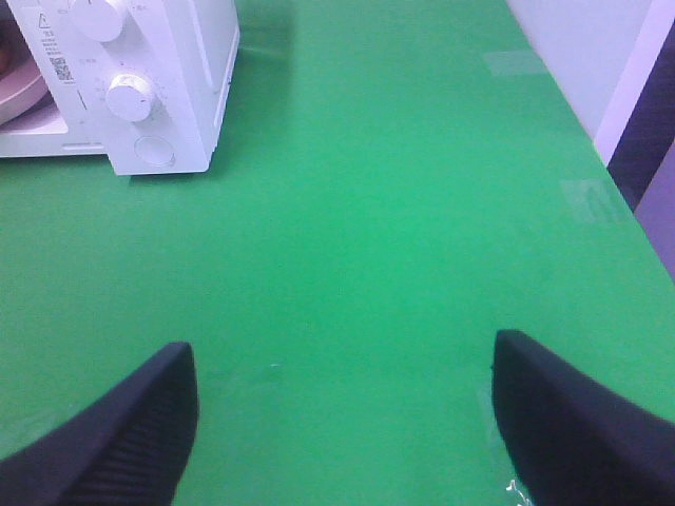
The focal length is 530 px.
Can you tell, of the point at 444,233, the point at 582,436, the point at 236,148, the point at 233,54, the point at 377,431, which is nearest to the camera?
the point at 582,436

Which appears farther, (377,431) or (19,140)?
(19,140)

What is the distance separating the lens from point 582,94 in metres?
0.59

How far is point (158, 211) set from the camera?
512 mm

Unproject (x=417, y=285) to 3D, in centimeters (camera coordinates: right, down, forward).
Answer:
(6.7, 4.3, 44.9)

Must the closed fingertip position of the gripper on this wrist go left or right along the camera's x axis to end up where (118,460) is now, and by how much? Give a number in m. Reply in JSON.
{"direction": "left", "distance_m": 0.033}

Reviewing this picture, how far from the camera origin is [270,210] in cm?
51.0

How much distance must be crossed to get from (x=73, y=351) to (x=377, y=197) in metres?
0.29

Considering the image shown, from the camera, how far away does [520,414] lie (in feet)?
0.35

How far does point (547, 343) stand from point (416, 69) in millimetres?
403

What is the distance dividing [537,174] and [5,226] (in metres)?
0.52

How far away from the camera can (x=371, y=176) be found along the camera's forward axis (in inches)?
21.30

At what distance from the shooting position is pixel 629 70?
0.52 meters

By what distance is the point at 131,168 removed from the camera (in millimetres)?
516

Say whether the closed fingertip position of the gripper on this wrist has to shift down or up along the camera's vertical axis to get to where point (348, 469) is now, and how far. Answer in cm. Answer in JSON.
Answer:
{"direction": "down", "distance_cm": 12.4}

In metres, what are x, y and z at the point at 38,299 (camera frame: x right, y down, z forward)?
(-0.251, 0.055, 0.446)

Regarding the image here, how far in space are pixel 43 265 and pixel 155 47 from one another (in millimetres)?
215

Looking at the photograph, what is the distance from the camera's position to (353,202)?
516 mm

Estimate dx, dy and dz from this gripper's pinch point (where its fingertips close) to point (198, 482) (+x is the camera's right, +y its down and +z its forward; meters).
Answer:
(-0.092, 0.131, 0.227)

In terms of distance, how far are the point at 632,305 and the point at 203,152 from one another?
15.73 inches

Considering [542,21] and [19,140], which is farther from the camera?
[542,21]

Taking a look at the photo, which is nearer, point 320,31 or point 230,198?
point 230,198

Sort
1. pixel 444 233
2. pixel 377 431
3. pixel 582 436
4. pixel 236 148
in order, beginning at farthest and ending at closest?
pixel 236 148 → pixel 444 233 → pixel 377 431 → pixel 582 436

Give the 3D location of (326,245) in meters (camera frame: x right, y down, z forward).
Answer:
(-0.011, 0.010, 0.480)

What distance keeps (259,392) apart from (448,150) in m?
0.33

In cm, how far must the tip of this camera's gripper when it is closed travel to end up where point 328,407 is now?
27.4

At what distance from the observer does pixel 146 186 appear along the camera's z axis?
1.758ft
